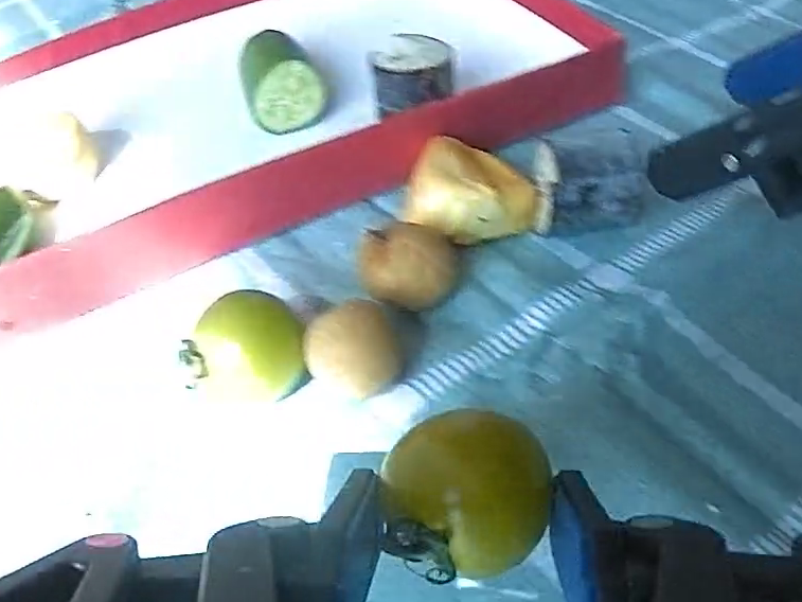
Operator: Estimate the width of the green tomato at pixel (x=465, y=491): is it below 2 centimetres?
a. No
b. Yes
Robot: a
Operator: Seen from the wrist camera, is moving the red tray at pixel (x=241, y=215) toward the yellow chunk at pixel (x=474, y=189) a move to the right or to the left?
a. right
b. left
Robot: a
Operator: From the camera's view, compared with the dark stub at pixel (x=412, y=72), is the red tray at pixel (x=241, y=215) right or left?
a. left
b. right
Robot: a
Operator: Pick the red tray at pixel (x=241, y=215) as your reference: is the green tomato at pixel (x=465, y=491) to the left or to the right in the frame?
a. right
b. left
Robot: a
Operator: Which is it for the dark stub at pixel (x=412, y=72) to reach the green tomato at pixel (x=465, y=491): farther from the camera, or closer to it?
a. farther
b. closer
Robot: b
Operator: Is the yellow chunk at pixel (x=474, y=189) farther from or closer to the camera than the green tomato at pixel (x=465, y=491)? State which.
a. closer
b. farther
Robot: b
Operator: Which direction in the image, down or up, should the red tray at pixel (x=241, y=215) be moved toward the dark stub at pixel (x=412, y=72)?
a. up
b. down
Robot: a
